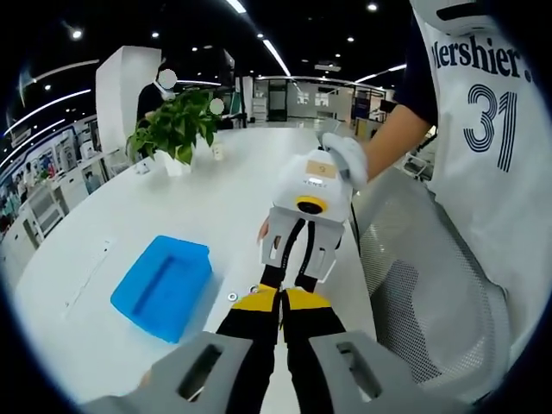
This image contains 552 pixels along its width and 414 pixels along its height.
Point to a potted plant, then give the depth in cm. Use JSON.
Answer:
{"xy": [176, 130], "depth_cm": 50.7}

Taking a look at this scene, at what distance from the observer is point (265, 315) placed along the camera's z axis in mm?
81

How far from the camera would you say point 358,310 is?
0.223 m

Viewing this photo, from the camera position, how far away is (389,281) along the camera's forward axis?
264 millimetres

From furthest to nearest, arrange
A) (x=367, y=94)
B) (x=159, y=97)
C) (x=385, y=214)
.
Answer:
(x=367, y=94) → (x=159, y=97) → (x=385, y=214)

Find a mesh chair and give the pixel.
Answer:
[431,292]

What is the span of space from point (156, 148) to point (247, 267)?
1.995ft

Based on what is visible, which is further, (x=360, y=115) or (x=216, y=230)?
(x=360, y=115)

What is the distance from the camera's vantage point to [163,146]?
0.501m

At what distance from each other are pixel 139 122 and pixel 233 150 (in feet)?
1.752

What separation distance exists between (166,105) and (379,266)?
2.787 ft

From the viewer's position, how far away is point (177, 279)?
26.5 centimetres

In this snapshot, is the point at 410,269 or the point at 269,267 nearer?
the point at 269,267

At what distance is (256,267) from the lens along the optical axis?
302 mm

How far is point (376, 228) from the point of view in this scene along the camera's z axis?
0.342m

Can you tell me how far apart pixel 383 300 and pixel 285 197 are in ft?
0.851

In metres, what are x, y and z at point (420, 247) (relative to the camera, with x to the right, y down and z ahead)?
(0.245, 0.068, 0.240)

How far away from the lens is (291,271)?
0.970 feet

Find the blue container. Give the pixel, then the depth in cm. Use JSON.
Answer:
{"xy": [165, 285], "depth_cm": 25.1}

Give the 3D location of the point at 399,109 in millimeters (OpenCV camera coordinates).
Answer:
(204, -166, 224)
